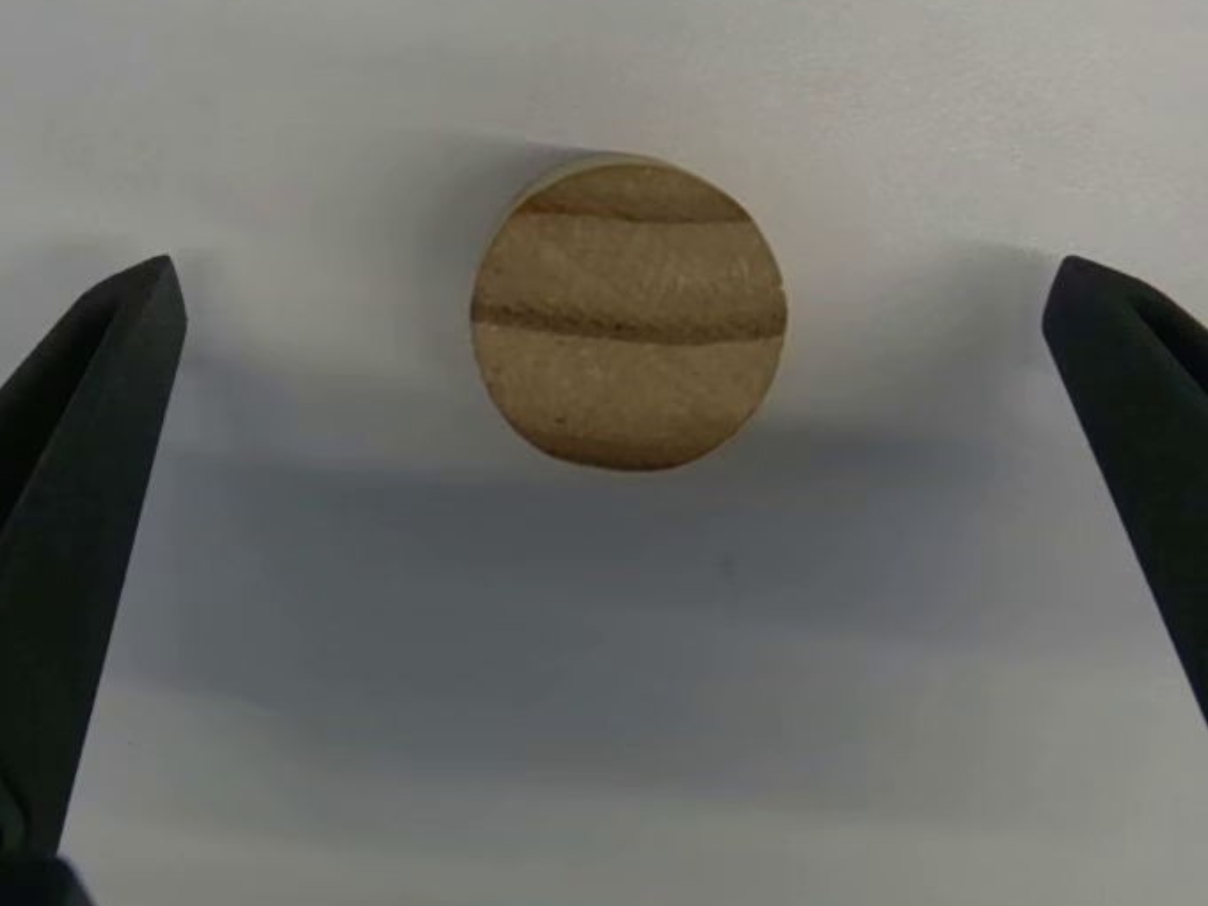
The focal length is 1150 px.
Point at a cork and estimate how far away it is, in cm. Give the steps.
Position in the image: (633, 294)
Endpoints: (478, 277), (780, 352)
Size in the image = sqrt((780 - 478)^2 + (352 - 277)^2) = 311 px
Actual size ≈ 3.1 cm
Distance = focal length * actual size / size in the image = 1150 * 3.1 / 311 = 11.5 cm
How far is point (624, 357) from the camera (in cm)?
11.5
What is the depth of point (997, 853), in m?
0.152
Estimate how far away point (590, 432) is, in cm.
11.6
